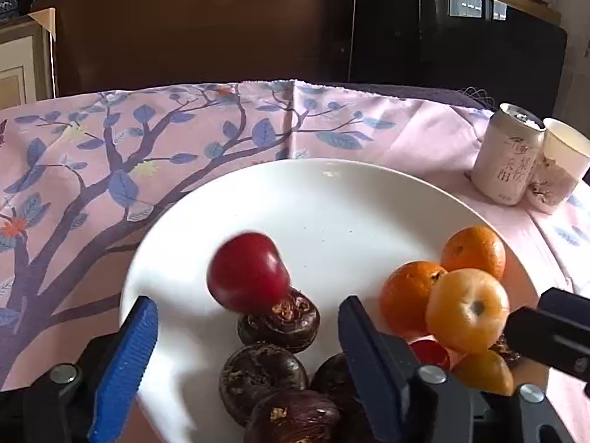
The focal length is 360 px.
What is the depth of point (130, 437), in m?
0.150
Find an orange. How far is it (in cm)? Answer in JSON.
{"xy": [475, 247], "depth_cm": 19.3}
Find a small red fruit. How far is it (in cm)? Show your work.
Pixel: (247, 276)
Endpoints: (229, 240), (263, 313)
Size in pixels = sqrt((263 - 229)**2 + (313 - 240)**2) = 81 px
True size ~ 3.8 cm
Depth = focal length * true size / size in pixels = 360 * 3.8 / 81 = 16.9 cm
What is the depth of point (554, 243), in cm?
25.6
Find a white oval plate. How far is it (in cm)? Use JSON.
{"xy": [345, 223], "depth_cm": 26.8}
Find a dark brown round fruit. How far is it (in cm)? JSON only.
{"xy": [289, 430], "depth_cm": 12.1}
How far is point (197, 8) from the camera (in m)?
0.897
